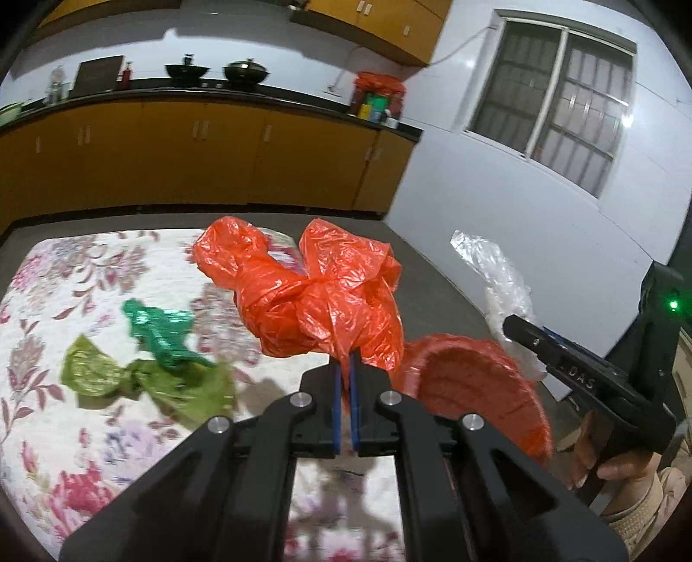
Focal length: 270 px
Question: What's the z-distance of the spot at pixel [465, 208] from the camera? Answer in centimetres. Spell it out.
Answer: one hundred fifty-seven centimetres

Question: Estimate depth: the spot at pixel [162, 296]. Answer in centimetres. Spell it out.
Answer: twenty-nine centimetres

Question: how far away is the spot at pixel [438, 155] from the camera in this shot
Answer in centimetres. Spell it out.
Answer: one hundred sixty-nine centimetres

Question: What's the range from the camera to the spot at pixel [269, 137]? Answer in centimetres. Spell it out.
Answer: one hundred thirty-seven centimetres

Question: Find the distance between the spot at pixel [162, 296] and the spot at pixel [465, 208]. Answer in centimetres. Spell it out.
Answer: one hundred seventy-two centimetres

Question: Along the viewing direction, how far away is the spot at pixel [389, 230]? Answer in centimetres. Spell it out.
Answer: two hundred twelve centimetres

